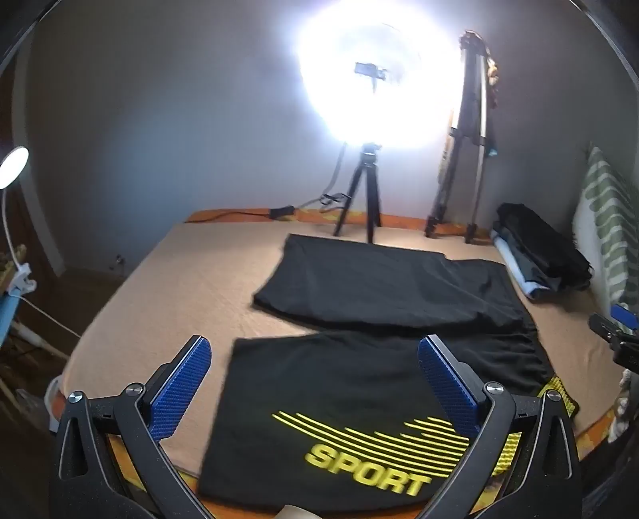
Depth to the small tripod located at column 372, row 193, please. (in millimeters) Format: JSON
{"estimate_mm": 440}
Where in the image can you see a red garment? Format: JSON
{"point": null}
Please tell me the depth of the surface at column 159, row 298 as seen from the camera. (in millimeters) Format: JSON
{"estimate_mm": 354}
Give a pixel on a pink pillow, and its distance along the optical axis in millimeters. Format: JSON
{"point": null, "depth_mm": null}
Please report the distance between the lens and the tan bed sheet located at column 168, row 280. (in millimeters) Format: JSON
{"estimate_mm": 393}
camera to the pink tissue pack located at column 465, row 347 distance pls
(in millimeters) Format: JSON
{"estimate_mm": null}
